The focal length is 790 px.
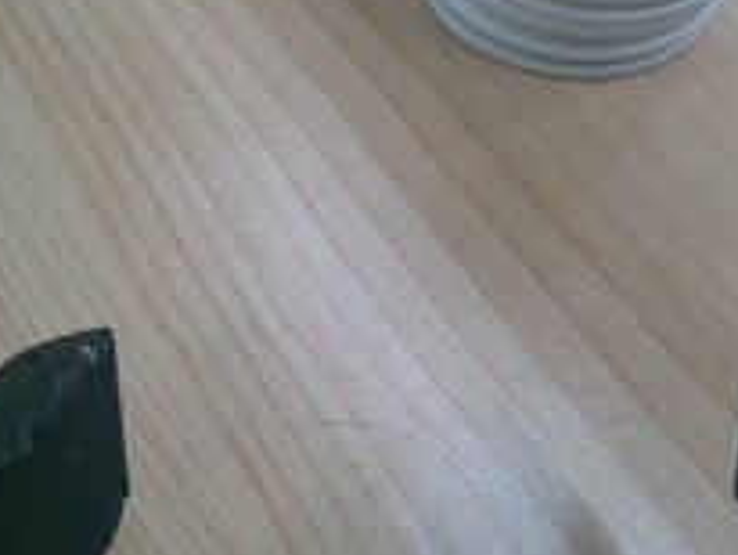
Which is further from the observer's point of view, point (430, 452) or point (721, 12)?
point (721, 12)

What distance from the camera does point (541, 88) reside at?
17.6cm

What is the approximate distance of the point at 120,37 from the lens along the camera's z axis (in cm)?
18.1

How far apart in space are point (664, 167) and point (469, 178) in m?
0.041

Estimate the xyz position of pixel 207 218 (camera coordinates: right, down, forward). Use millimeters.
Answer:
(-32, -12, 156)

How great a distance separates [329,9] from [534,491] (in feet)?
0.393

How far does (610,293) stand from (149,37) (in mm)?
116

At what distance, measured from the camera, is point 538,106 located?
0.570 ft

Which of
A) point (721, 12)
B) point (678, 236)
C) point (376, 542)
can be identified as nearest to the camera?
point (376, 542)

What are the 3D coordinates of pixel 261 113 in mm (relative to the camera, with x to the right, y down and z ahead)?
(-23, -35, 170)

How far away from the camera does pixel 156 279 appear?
0.488ft

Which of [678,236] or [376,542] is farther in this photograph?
[678,236]

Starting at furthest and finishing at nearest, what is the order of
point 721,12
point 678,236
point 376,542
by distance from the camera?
point 721,12 > point 678,236 > point 376,542

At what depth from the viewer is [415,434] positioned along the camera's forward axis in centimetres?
13.4

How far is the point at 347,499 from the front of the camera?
0.421 feet

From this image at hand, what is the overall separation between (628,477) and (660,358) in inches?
0.96

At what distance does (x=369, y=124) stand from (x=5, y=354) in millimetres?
86

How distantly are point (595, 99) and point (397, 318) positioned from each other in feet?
0.233

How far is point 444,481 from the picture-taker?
0.428ft

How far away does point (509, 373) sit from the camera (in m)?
0.141

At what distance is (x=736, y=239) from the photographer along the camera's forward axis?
0.157m

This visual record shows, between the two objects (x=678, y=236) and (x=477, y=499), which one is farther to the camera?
(x=678, y=236)

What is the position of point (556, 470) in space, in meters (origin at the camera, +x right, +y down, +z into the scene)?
(0.032, 0.033, 0.132)
